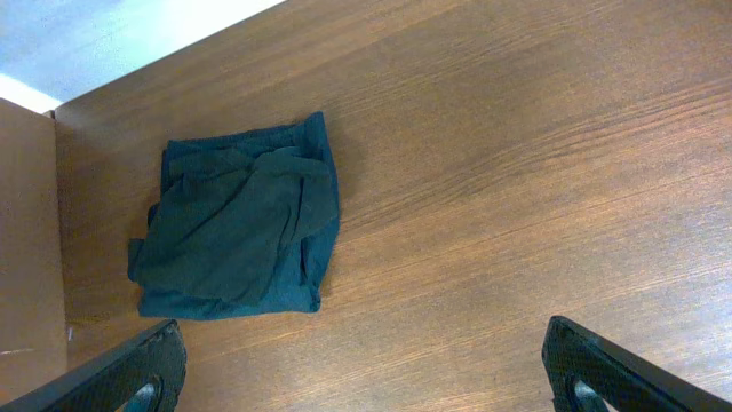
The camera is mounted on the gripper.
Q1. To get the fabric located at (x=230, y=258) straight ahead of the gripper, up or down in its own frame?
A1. down

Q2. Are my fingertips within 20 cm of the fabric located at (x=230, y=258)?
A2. no

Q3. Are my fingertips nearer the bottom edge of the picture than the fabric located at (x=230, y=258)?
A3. yes

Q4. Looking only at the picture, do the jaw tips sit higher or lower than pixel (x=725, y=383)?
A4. higher

